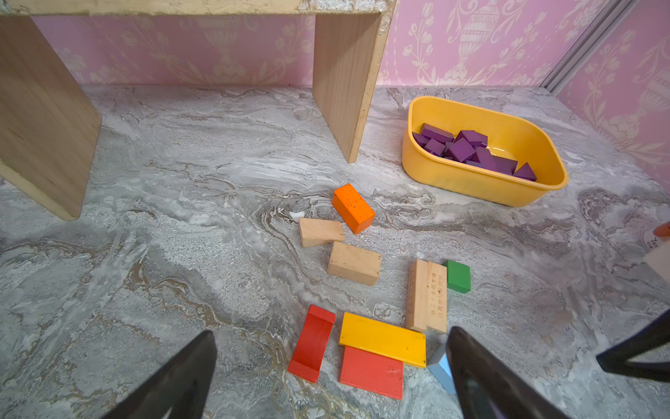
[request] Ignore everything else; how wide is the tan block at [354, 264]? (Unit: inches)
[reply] 1.4
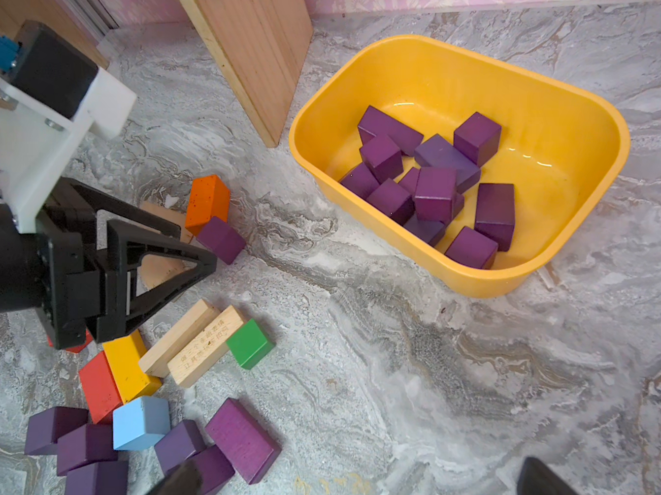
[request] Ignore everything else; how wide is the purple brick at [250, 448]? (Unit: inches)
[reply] 1.3
